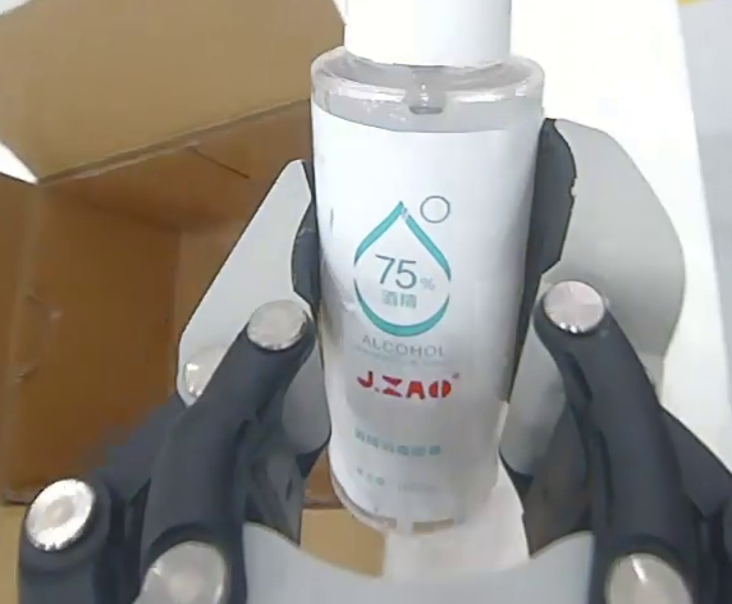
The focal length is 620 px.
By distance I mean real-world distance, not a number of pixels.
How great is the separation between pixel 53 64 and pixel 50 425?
0.859ft

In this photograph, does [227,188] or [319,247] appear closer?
[319,247]

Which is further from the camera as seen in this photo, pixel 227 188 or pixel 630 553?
pixel 227 188

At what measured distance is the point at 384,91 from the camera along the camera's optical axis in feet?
0.298

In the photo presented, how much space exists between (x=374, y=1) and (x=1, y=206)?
456 millimetres

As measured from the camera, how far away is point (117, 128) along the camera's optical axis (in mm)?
427

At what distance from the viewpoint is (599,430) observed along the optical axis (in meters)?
0.076

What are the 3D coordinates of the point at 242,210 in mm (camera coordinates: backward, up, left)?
(-561, 82, 114)

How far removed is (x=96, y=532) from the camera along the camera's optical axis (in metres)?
0.076

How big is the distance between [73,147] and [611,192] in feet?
1.454

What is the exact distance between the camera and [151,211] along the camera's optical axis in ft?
1.811

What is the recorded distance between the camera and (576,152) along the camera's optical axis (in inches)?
4.17

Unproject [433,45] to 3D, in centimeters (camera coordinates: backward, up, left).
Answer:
(-8.9, 3.9, -0.9)

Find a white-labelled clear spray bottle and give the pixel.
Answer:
(431, 37)

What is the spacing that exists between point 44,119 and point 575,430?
1.506ft

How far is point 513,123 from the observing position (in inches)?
3.72

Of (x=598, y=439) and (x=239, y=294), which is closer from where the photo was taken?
(x=598, y=439)

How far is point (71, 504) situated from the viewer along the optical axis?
3.10 inches
